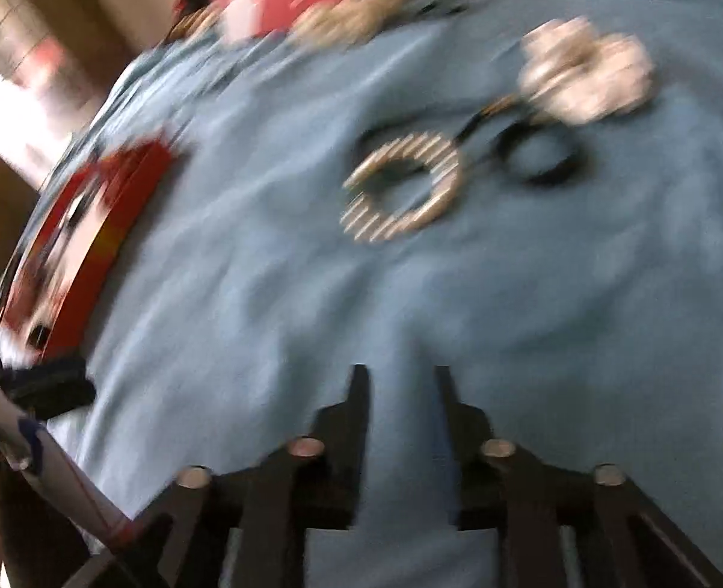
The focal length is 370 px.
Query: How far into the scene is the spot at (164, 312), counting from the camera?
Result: 9.1 inches
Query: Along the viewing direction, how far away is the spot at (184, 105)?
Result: 16.5 inches
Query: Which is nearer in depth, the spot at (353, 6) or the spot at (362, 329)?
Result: the spot at (362, 329)
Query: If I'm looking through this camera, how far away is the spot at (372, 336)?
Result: 6.7 inches
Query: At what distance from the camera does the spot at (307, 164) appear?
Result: 9.5 inches
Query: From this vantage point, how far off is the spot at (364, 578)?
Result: 4.6 inches
